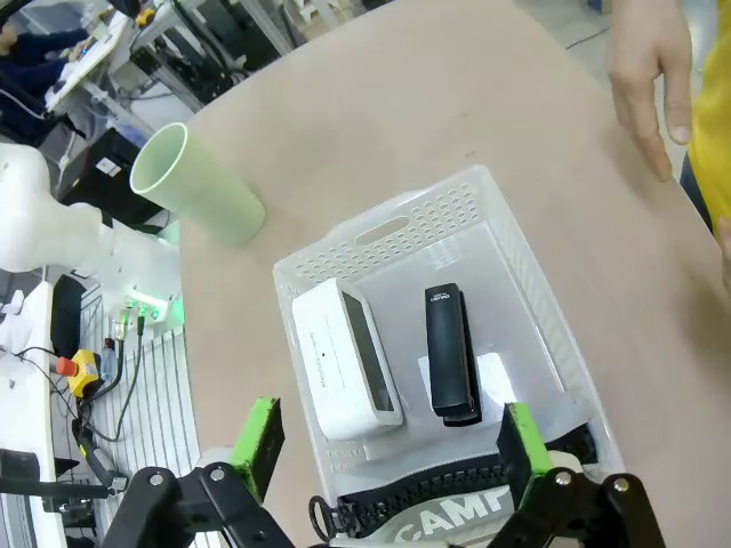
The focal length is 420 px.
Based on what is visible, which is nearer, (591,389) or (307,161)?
(591,389)

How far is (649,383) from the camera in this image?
250 mm

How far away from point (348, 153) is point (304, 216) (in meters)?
0.078

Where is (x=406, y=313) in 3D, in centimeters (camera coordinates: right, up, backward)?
(4.0, -2.2, -34.0)

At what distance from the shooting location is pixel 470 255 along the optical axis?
33.0 centimetres

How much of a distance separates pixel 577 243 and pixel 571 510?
262mm

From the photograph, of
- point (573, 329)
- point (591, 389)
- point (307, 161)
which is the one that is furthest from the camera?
point (307, 161)

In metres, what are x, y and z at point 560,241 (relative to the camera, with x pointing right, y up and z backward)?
(0.161, 0.036, -0.303)

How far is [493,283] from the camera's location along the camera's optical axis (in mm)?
317

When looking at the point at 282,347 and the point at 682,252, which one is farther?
the point at 282,347

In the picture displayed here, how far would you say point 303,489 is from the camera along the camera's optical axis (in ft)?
1.117

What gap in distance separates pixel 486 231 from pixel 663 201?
15.8 centimetres

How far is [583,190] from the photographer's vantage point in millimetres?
302

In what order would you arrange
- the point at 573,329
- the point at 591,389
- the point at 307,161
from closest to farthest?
the point at 591,389, the point at 573,329, the point at 307,161

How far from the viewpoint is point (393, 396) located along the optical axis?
0.312 meters

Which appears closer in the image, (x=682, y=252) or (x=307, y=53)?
(x=682, y=252)

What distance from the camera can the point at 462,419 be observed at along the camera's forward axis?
0.292 m

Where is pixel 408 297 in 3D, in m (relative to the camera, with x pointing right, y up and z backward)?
(0.042, -0.009, -0.343)

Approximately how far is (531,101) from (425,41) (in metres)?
0.145

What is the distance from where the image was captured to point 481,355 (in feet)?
1.011

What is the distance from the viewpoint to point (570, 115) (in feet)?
1.044

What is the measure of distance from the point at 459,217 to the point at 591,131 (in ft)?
0.484

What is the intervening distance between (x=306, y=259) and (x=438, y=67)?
0.246m
